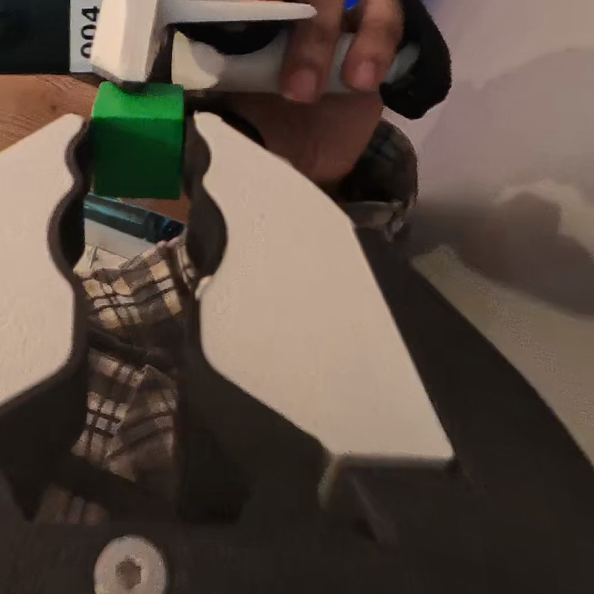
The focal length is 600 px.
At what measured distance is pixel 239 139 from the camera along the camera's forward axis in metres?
0.113

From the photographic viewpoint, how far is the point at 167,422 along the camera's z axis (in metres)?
0.446

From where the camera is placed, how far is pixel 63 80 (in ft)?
2.459

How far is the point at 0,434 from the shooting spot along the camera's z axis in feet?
0.210

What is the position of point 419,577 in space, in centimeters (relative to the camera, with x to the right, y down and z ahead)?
(0.8, 2.2, 6.0)

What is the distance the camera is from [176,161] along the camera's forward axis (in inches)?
4.90

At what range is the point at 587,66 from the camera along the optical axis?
0.292 m

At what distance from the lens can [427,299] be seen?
9.1 centimetres

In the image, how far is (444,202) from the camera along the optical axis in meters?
0.366

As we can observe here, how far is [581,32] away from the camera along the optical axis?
302 millimetres
